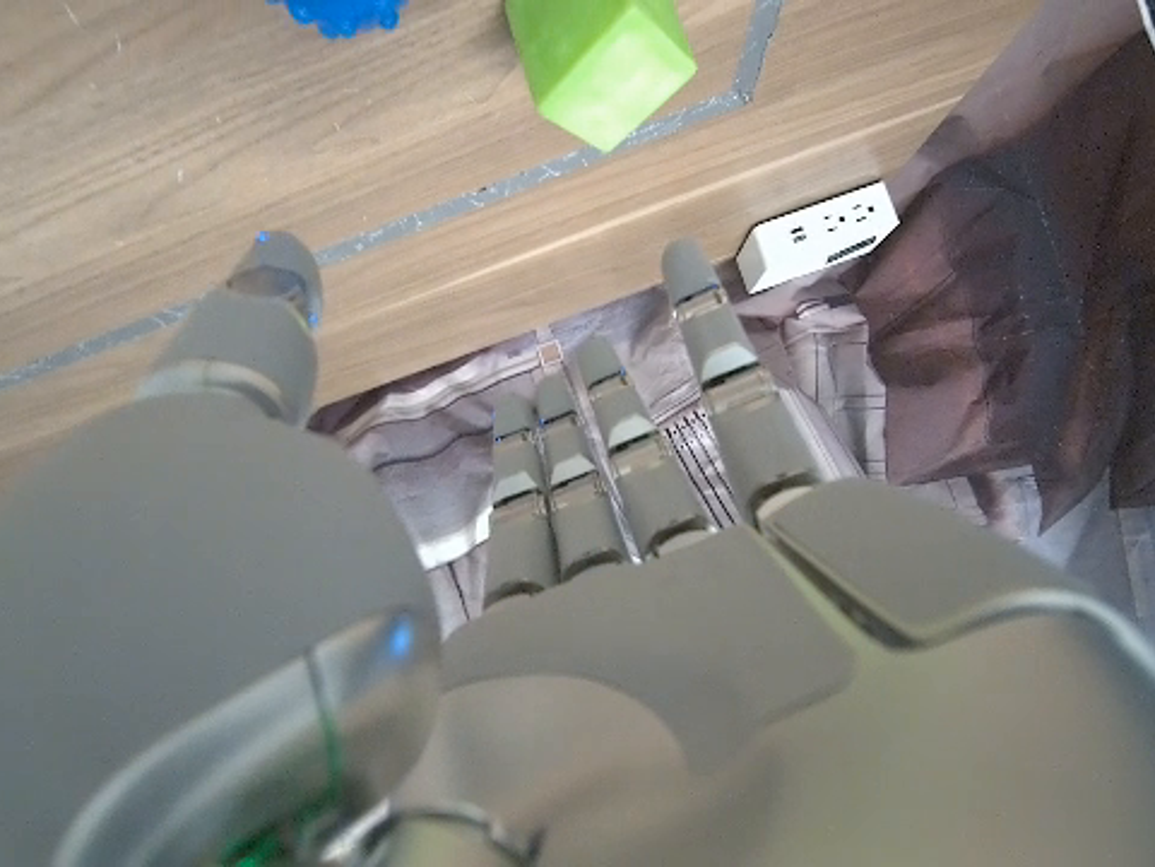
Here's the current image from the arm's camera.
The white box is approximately 2.7 inches in width.
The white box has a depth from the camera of 21.2 inches.
